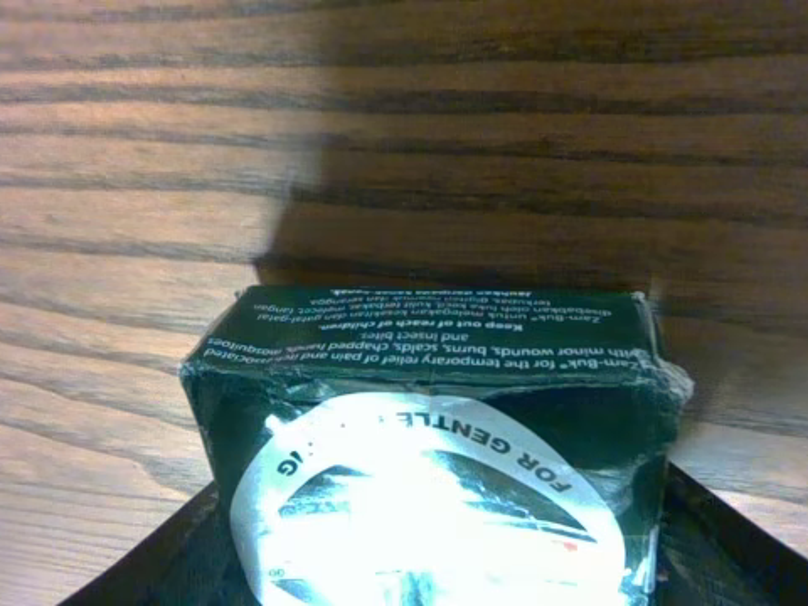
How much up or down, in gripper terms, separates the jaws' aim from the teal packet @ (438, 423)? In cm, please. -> 3.1 cm up
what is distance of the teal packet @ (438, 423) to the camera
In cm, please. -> 6.4 cm
